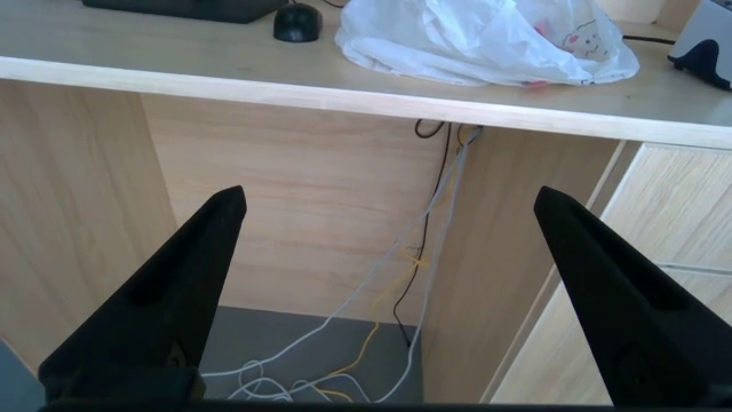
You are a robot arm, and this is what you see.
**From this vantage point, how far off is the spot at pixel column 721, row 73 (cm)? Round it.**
37

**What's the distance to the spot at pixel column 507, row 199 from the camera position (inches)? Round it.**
22

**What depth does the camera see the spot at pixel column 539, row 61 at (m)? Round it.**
0.24

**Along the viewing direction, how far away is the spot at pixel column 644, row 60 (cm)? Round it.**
44

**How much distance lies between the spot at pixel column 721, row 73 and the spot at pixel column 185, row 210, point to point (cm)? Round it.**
106

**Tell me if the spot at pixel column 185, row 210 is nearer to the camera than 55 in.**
yes

